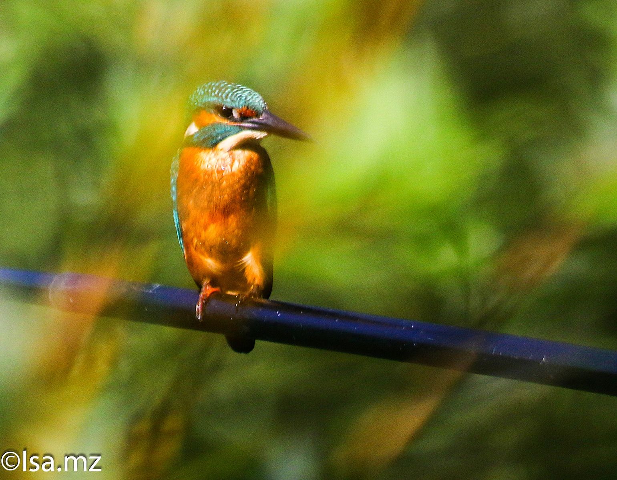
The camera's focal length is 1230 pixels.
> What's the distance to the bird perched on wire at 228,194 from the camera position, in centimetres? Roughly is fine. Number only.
60
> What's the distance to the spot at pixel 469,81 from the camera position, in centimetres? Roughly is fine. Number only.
52
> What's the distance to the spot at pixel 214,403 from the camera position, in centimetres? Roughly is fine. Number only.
56
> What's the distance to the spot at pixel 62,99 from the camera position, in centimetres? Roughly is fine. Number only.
57
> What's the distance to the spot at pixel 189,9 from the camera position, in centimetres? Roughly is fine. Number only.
54
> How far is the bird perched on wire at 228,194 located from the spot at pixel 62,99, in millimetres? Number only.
91
